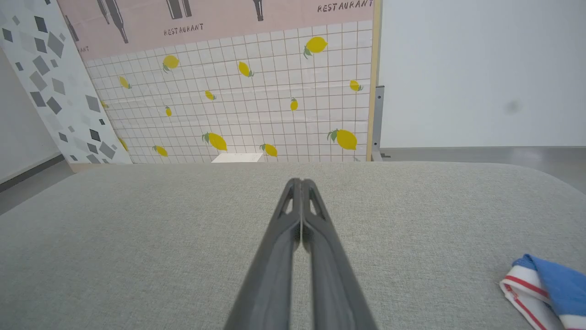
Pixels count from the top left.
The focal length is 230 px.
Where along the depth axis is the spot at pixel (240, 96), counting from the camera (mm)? Close to 939 mm.
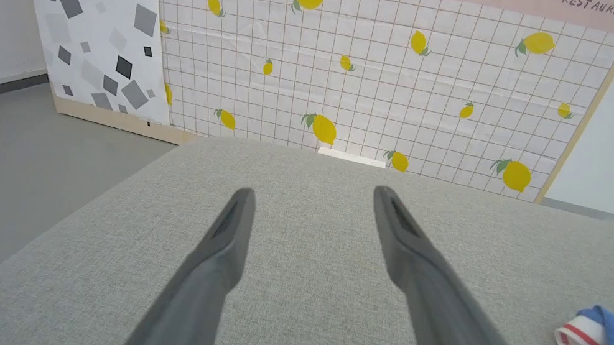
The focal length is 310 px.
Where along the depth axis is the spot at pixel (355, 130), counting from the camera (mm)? Close to 968 mm.
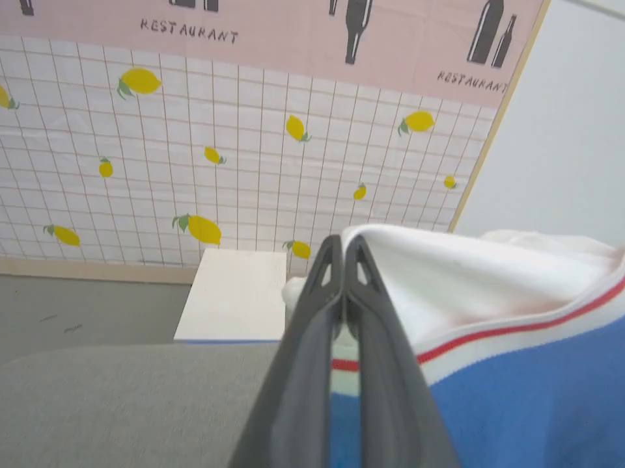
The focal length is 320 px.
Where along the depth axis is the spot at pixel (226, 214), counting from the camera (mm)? Close to 830 mm.
